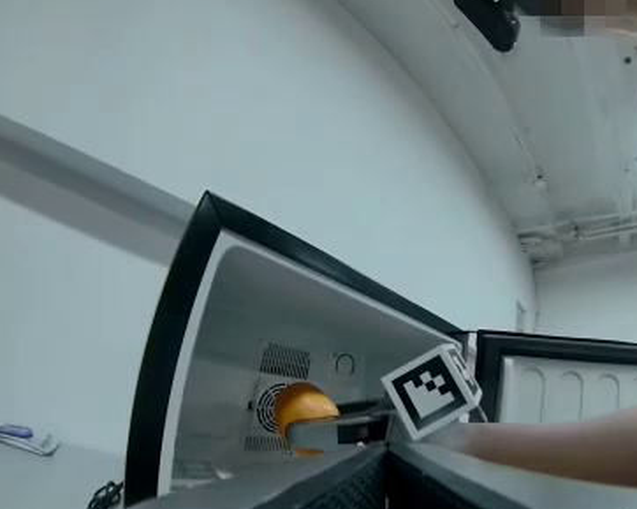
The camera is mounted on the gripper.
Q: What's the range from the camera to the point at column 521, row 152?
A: 1.872 m.
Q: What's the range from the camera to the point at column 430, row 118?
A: 1.847 m.
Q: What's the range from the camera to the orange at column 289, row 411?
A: 0.261 m.
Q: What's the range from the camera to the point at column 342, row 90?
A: 1.345 m.
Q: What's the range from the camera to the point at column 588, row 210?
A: 2.057 m.
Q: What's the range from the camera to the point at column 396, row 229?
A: 1.335 m.
